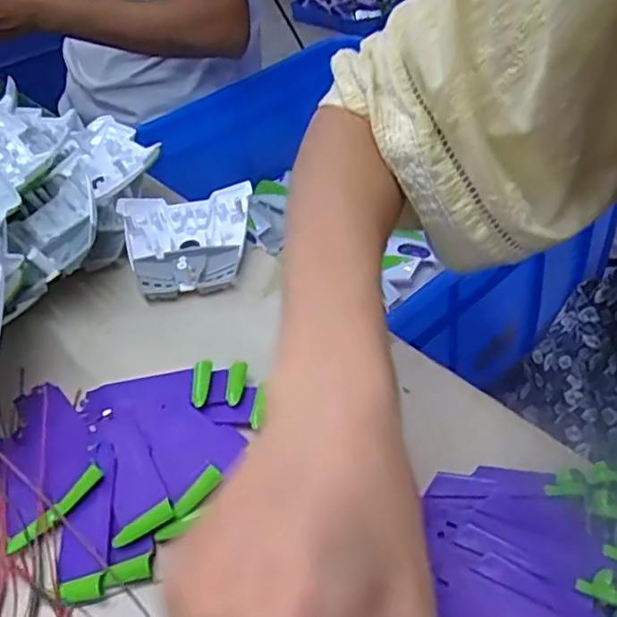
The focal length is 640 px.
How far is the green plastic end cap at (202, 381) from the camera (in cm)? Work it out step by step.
Endpoints: (203, 360), (198, 408)
True span ≈ 2.8 cm
Span in the image = √((203 - 198)² + (408 - 360)²) = 48 px
Distance = focal length × true span / span in the image = 640 × 2.8 / 48 = 37.3 cm
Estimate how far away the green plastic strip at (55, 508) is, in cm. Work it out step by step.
Endpoints: (12, 475), (102, 475)
True span ≈ 4.5 cm
Span in the image = 102 - 12 = 90 px
Distance = focal length × true span / span in the image = 640 × 4.5 / 90 = 32.0 cm
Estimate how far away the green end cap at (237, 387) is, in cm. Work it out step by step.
Endpoints: (239, 361), (233, 407)
True span ≈ 2.6 cm
Span in the image = √((239 - 233)² + (407 - 361)²) = 46 px
Distance = focal length × true span / span in the image = 640 × 2.6 / 46 = 36.2 cm
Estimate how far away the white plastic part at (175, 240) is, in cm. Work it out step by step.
Endpoints: (116, 211), (251, 192)
True span ≈ 10.4 cm
Span in the image = √((251 - 116)² + (211 - 192)²) = 136 px
Distance = focal length × true span / span in the image = 640 × 10.4 / 136 = 48.9 cm
